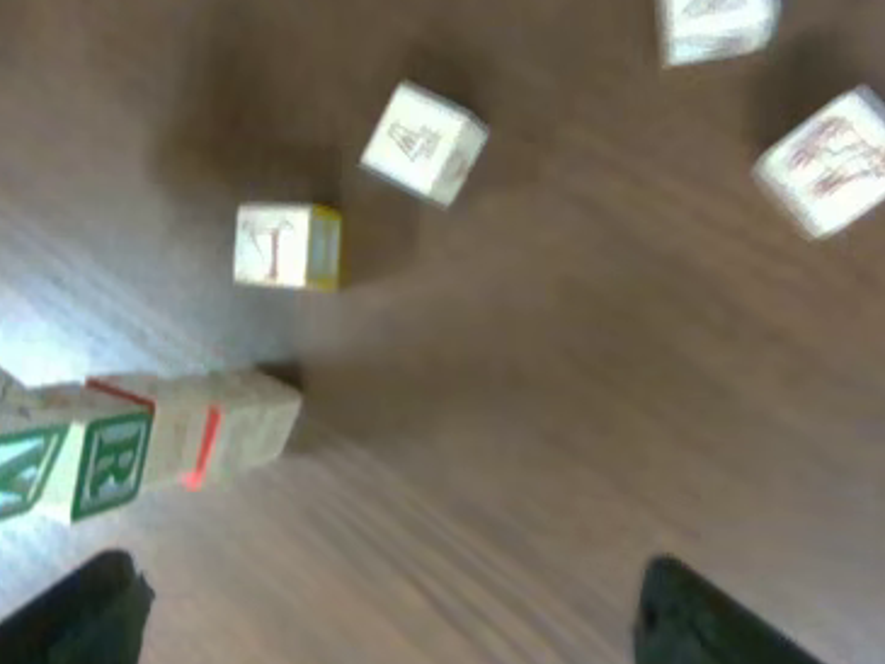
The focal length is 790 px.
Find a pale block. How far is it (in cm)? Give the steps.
Pixel: (852, 158)
Endpoints: (807, 120), (874, 206)
Apparent span = √((874 - 807)² + (206 - 120)²) = 109 px
Physical span ≈ 3.2 cm
Depth = focal length × physical span / apparent span = 790 × 3.2 / 109 = 23.2 cm
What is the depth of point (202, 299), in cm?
34.2
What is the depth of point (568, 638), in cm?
28.5
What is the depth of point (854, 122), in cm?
22.8
